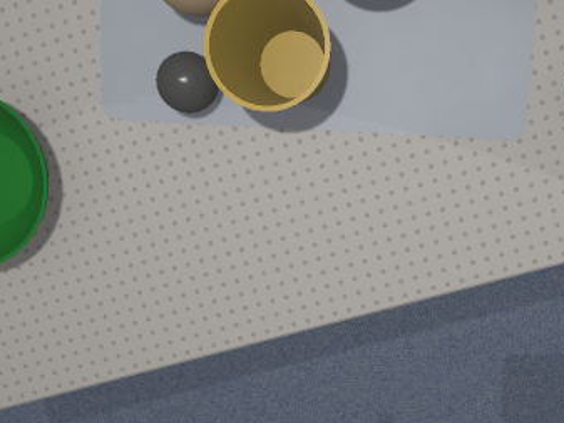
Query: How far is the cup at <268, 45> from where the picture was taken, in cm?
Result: Its depth is about 43.6 cm.
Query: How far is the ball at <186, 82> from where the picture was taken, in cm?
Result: Its depth is about 41.4 cm.
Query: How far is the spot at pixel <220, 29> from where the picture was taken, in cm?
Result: Its depth is about 37.6 cm.
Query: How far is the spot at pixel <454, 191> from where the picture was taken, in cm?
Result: Its depth is about 42.3 cm.
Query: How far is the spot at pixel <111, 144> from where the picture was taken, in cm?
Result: Its depth is about 47.1 cm.
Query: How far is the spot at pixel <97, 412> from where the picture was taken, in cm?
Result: Its depth is about 154.0 cm.
